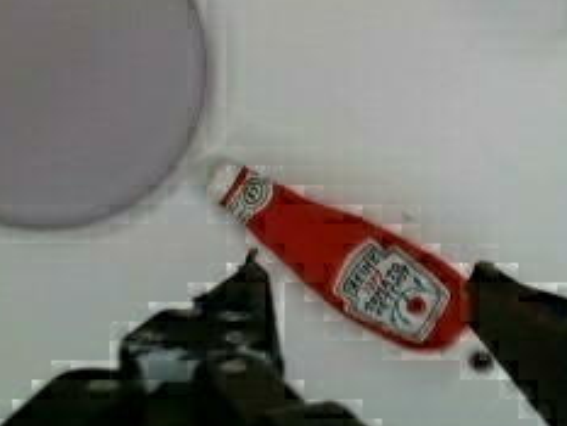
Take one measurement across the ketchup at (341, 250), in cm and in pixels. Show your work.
Real size: about 6.2 cm
Opposite edges: (318, 294), (359, 217)
Apparent size = sqrt((359 - 318)^2 + (294 - 217)^2) = 87 px
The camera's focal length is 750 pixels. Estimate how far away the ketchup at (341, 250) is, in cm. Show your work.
Distance from the camera = focal length * real size / apparent size = 750 * 6.2 / 87 = 53.4 cm
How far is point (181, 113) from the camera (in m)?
0.55
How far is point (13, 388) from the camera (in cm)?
56.1
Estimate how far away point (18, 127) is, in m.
0.54
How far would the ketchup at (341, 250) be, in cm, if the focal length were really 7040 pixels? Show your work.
Distance from the camera = focal length * real size / apparent size = 7040 * 6.2 / 87 = 501.7 cm
